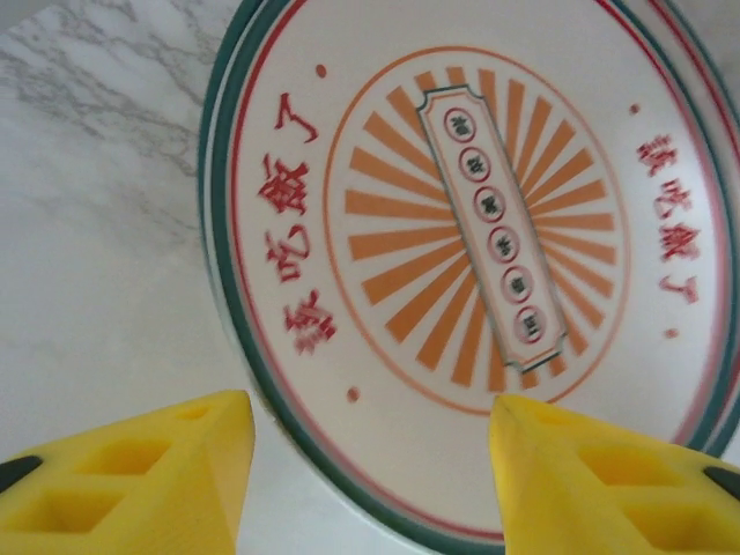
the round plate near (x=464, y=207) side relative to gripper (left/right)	right
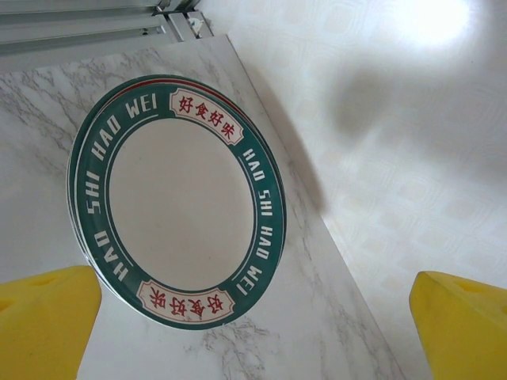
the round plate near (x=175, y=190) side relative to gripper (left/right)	left
